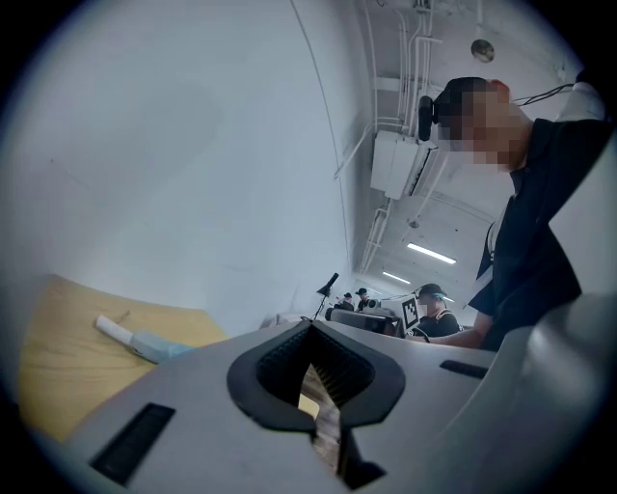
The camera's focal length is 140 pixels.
Prompt: How far apart are the point at (195, 182) and the point at (354, 281) in real space, point to point (m)?
Response: 6.63m.

Prompt: What's the 3D distance the point at (263, 165) to the point at (425, 245) (m)?
Response: 4.98m.

Prompt: Which sits in front relative to the camera, the point at (195, 182) or the point at (343, 204)?
Response: The point at (195, 182).

